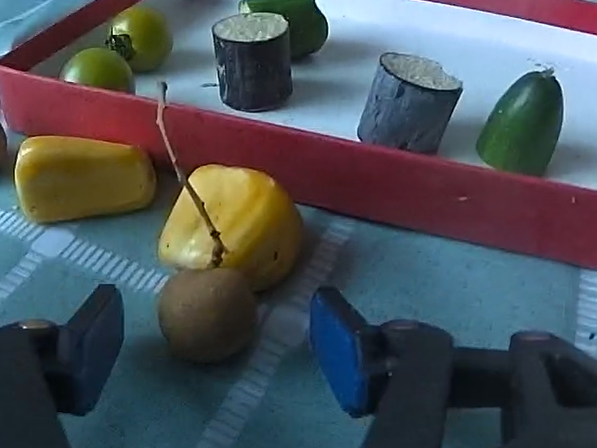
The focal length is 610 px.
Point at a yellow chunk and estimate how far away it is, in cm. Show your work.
Pixel: (66, 178)
Edge pixels: (15, 180), (155, 180)
Apparent size = 155 - 15 = 140 px
Physical size ≈ 5.0 cm
Distance from the camera = focal length · physical size / apparent size = 610 · 5.0 / 140 = 21.8 cm
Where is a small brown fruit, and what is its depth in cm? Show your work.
Pixel: (206, 309)
Edge pixels: (158, 319), (256, 312)
Apparent size = √((256 - 158)² + (319 - 312)²) = 98 px
Physical size ≈ 2.6 cm
Distance from the camera = focal length · physical size / apparent size = 610 · 2.6 / 98 = 16.2 cm
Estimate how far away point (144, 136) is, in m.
0.226
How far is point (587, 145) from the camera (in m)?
0.232
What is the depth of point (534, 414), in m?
0.062
